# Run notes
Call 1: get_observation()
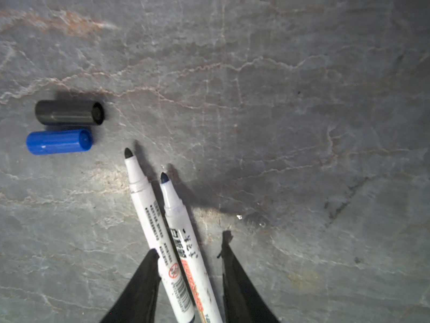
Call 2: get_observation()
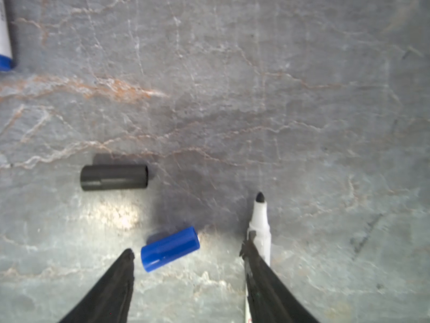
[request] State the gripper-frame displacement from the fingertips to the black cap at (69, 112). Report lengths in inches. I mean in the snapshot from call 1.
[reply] Left by 2.5 inches, then up by 2.5 inches, then forward by 1.5 inches
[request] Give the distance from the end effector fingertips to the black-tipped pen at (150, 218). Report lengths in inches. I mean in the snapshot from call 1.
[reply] 1.2 inches
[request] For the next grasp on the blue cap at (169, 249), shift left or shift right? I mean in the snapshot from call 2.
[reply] Left
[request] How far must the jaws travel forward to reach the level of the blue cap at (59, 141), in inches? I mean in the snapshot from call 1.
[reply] 1.4 inches
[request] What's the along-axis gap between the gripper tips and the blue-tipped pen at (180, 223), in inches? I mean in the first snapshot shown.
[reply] 0.7 inches
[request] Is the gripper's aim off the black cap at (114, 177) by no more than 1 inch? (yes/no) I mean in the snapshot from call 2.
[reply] No
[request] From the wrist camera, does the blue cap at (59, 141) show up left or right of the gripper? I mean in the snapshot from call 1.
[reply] Left
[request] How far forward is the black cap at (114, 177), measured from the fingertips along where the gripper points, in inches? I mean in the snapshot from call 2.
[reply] 0.8 inches
